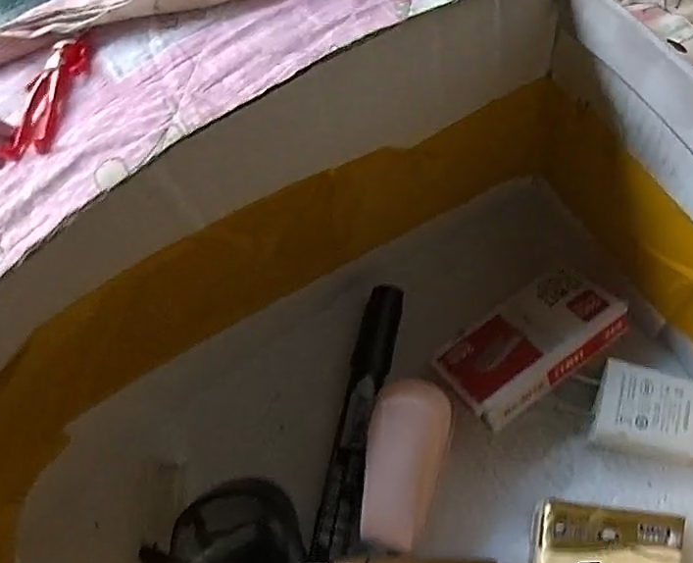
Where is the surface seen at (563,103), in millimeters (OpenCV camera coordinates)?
(72, -65, 196)

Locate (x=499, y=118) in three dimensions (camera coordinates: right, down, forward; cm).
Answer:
(5.1, -5.9, 20.3)

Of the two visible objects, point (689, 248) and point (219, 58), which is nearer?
point (689, 248)

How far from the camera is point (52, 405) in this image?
0.197 m

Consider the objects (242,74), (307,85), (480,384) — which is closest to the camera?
(307,85)

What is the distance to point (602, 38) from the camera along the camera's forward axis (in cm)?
15.8

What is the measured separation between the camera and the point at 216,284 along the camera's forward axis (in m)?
0.200

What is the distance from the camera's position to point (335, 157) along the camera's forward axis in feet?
0.592

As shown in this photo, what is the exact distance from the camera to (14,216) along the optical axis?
31.6cm

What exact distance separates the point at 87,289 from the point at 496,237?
0.157 metres

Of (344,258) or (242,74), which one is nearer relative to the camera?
(344,258)

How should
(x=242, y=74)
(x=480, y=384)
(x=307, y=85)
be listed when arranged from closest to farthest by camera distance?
1. (x=307, y=85)
2. (x=480, y=384)
3. (x=242, y=74)

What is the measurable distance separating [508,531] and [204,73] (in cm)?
28.4

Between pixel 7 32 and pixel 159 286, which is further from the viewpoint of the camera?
pixel 7 32

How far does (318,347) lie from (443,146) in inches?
3.77

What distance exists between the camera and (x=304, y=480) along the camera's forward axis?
0.737 feet

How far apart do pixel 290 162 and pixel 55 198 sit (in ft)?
0.674

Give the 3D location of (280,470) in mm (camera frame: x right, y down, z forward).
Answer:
(-27, 73, 229)

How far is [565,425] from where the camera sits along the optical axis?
21.2cm

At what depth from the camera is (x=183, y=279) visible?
0.188m

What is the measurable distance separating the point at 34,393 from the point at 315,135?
124 millimetres

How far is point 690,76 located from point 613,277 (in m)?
0.102

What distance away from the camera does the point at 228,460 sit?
0.773ft
